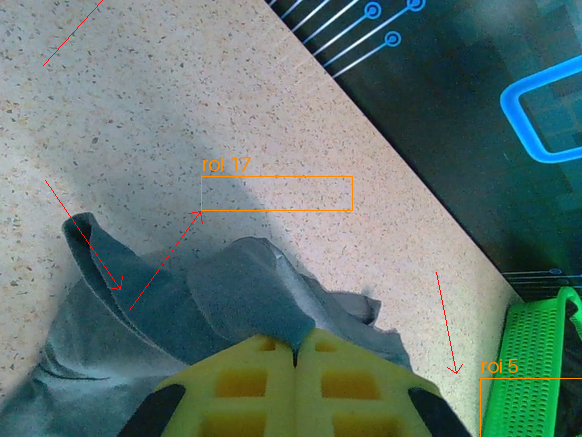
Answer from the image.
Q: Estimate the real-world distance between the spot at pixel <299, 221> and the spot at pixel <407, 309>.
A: 0.210 meters
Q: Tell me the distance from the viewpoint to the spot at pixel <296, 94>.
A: 0.395 meters
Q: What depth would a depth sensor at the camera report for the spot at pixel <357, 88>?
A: 0.448 meters
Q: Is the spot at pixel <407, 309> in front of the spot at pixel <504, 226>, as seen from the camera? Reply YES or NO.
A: YES
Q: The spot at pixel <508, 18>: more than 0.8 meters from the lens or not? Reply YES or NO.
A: NO
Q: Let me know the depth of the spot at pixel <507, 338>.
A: 0.610 meters
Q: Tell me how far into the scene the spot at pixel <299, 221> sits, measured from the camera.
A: 0.371 meters
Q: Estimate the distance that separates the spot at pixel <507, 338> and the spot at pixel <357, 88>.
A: 0.501 meters
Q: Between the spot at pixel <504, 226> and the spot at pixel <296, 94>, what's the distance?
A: 0.401 meters
